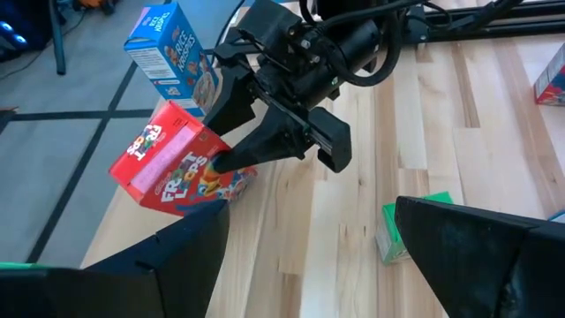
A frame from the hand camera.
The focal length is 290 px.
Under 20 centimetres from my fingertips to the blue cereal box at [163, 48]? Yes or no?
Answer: no
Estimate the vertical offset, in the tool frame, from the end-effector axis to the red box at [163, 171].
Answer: 2.4 centimetres down
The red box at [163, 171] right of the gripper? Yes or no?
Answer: no
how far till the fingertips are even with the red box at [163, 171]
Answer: roughly 9.8 centimetres
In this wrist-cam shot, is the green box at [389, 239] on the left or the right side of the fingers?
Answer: right
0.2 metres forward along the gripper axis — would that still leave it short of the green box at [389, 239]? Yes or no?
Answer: no
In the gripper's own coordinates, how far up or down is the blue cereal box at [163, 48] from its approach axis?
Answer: 6.6 centimetres up
